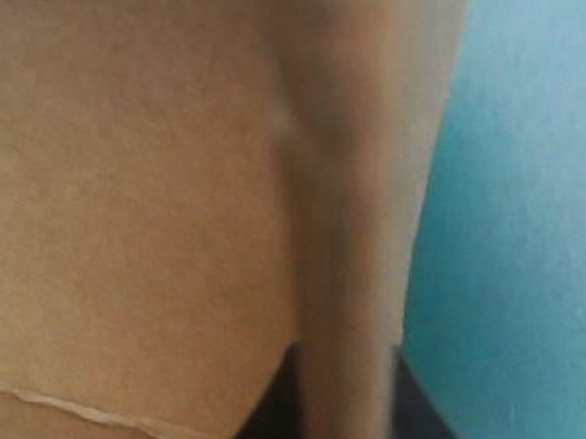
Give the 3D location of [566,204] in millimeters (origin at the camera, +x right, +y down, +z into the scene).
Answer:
(92, -5, 257)

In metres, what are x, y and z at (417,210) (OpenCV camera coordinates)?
(0.043, -0.003, 0.264)

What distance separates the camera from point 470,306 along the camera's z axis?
26.3cm

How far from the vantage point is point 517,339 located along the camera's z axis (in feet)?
0.848

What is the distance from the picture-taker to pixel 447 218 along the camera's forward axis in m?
0.266

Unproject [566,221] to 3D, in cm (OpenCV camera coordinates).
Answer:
(9.2, 0.1, 25.7)

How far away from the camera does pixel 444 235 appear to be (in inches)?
10.47

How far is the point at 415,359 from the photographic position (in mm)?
267

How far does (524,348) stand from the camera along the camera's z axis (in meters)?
0.258

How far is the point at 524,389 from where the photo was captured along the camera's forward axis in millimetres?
258

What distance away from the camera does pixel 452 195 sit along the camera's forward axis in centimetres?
26.6

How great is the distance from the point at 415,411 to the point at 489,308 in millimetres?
173

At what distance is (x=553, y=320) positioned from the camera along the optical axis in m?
0.256
